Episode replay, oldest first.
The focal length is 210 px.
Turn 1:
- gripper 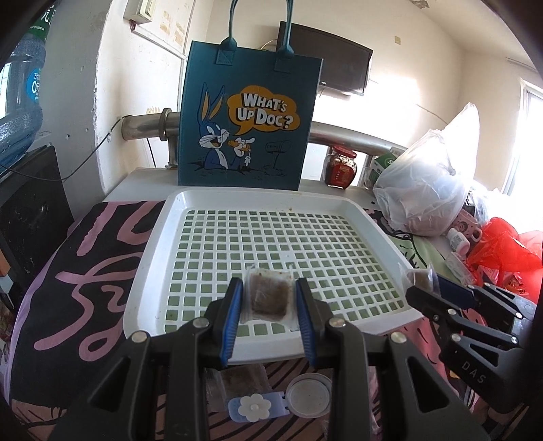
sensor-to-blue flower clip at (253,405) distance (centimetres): 10.2
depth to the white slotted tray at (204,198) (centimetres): 30.8
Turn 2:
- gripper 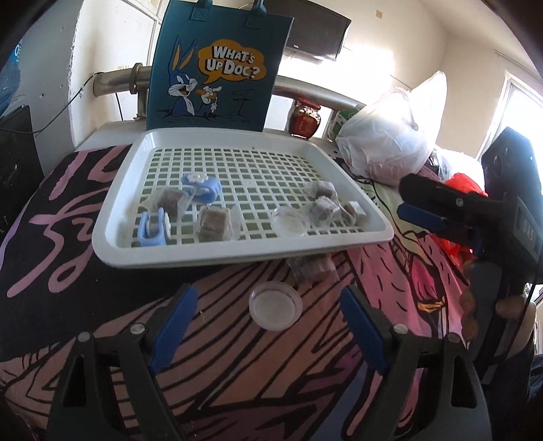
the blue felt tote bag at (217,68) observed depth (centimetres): 31.4
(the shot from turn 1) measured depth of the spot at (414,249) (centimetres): 32.0
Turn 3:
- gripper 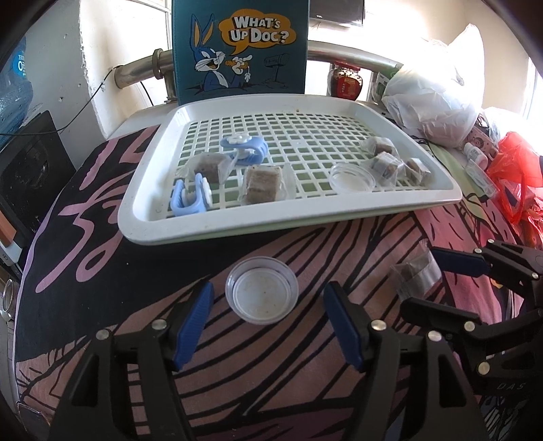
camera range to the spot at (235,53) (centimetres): 28.6
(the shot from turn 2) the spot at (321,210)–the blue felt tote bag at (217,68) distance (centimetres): 35.1
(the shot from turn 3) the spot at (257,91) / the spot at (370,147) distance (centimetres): 26.8
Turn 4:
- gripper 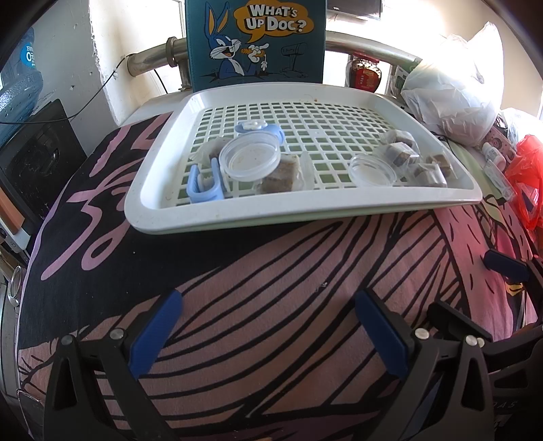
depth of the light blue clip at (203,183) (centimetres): 13.6
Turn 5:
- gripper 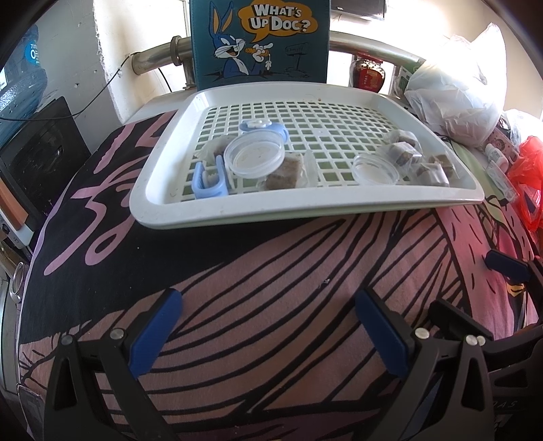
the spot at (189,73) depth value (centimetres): 36.5
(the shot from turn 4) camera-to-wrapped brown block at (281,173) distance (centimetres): 13.2
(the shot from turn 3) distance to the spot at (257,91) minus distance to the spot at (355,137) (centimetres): 10.4
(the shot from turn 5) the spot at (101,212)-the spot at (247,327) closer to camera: spot at (247,327)
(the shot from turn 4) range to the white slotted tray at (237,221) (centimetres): 10.3
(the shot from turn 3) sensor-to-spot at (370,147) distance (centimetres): 20.6
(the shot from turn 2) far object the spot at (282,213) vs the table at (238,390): spot at (282,213)
